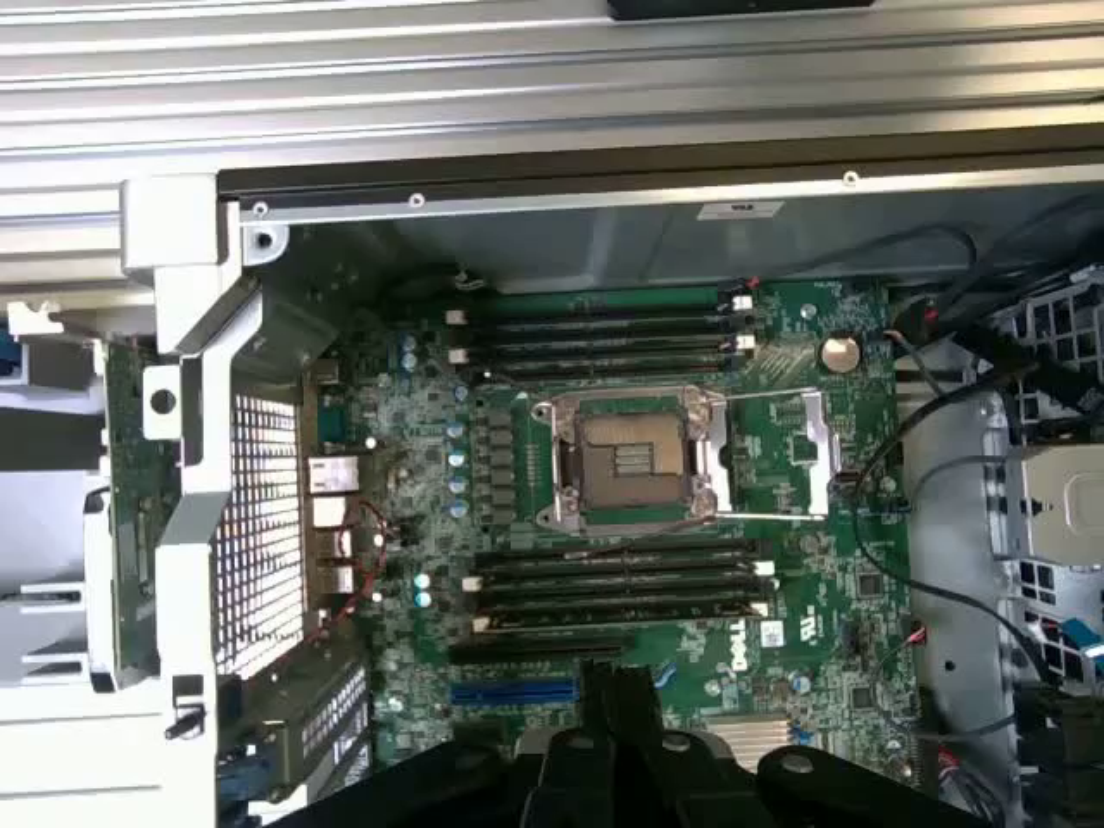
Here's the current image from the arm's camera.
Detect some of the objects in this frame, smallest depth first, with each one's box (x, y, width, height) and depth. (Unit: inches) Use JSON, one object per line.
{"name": "black cable", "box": [756, 223, 222, 55], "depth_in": 10.7}
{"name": "green circuit board", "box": [104, 342, 75, 338], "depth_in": 12.5}
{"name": "green motherboard", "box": [317, 281, 599, 500], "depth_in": 14.0}
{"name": "metal CPU socket", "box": [574, 412, 116, 99], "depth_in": 14.0}
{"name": "green circuit board", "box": [319, 281, 597, 499], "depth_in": 14.0}

